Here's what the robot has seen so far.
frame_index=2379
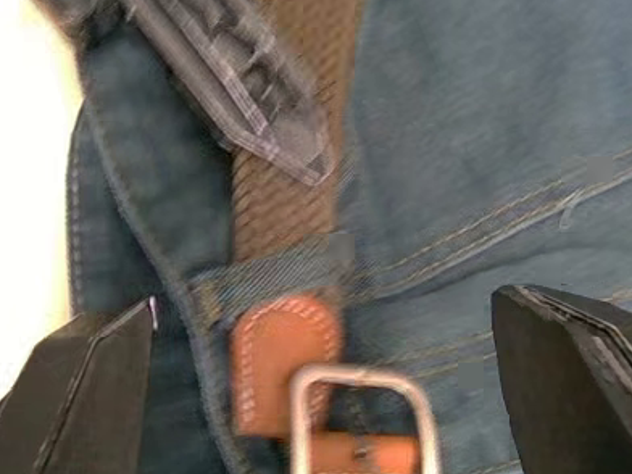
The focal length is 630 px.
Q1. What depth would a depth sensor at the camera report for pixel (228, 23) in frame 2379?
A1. 18.2cm, roughly.

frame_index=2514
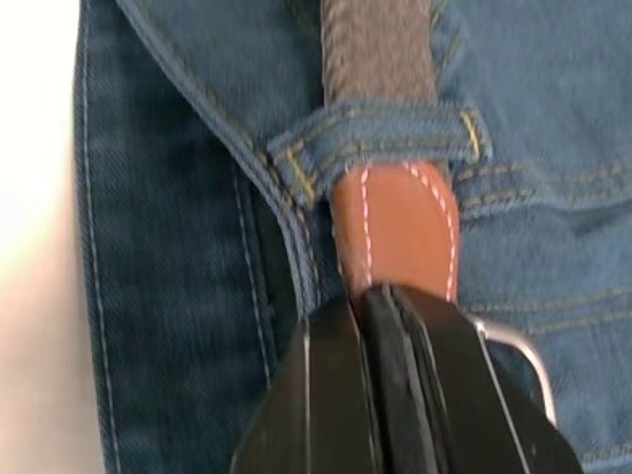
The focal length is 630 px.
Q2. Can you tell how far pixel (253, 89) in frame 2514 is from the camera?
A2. About 12.7cm from the camera.

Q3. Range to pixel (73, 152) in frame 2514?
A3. 15.0cm or so.

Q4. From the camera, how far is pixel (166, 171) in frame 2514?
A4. I'd estimate 13.8cm.

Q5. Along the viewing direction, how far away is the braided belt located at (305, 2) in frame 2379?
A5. I'd estimate 20.1cm.

